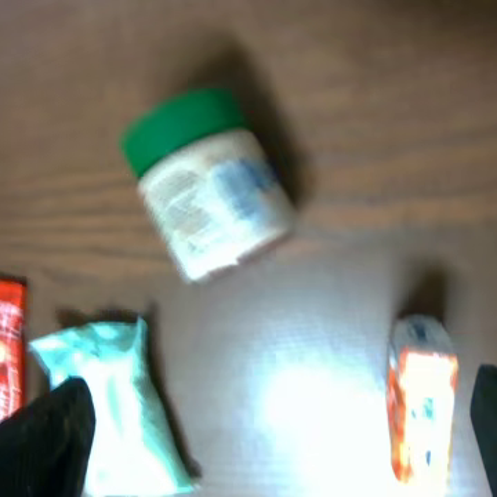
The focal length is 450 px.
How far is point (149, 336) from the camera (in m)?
0.30
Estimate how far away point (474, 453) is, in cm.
26.7
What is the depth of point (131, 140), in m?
0.22
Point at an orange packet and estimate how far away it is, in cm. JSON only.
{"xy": [2, 291], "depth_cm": 31.3}
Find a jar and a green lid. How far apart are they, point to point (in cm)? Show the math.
Jar: pixel (213, 195), depth ≈ 20.9 cm
Green lid: pixel (200, 112), depth ≈ 21.2 cm
Offset in the image plane ≈ 4.0 cm
Depth offset = 21.2 − 20.9 = 0.3 cm
Distance = √(offset in the image plane² + depth offset²) = √(4.0² + 0.3²) = 4.0 cm
